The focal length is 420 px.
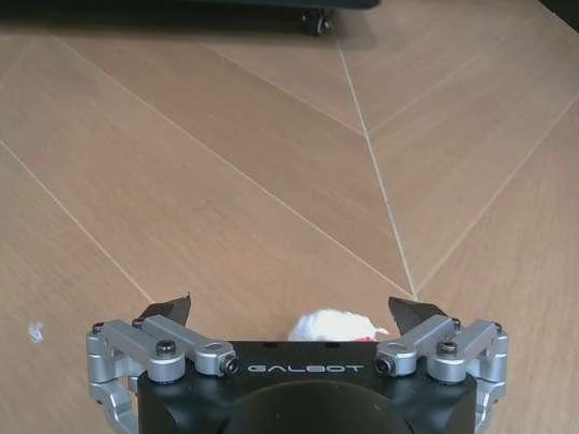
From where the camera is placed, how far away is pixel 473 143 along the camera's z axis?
478 mm

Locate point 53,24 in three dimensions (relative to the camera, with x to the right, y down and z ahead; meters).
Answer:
(-0.324, -0.265, 0.553)

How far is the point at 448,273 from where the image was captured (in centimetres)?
34.9

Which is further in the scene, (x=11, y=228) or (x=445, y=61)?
(x=445, y=61)

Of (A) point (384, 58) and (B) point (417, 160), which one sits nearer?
(B) point (417, 160)

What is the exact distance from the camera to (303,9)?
60.0 centimetres

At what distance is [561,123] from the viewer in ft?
1.742

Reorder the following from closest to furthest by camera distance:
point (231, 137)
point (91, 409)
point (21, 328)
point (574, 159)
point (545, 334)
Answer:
point (91, 409)
point (21, 328)
point (545, 334)
point (231, 137)
point (574, 159)

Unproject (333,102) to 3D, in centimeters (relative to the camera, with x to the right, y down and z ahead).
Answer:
(5.2, -13.6, 49.9)

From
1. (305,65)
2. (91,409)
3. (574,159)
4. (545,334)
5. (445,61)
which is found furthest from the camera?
(445,61)

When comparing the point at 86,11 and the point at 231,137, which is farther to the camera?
the point at 86,11

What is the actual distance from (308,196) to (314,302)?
11.0cm

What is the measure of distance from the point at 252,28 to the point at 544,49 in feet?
1.530

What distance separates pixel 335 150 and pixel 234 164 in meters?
0.107

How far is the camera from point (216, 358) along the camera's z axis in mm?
119

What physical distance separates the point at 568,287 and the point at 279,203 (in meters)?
0.250

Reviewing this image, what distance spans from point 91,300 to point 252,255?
12.1 centimetres

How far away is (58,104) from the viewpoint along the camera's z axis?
435 millimetres

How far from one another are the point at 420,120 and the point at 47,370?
1.442 ft

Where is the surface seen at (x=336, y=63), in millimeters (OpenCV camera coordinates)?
(62, -206, 563)

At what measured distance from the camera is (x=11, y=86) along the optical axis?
1.467 feet

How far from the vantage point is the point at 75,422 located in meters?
0.238

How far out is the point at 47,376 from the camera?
25.2cm
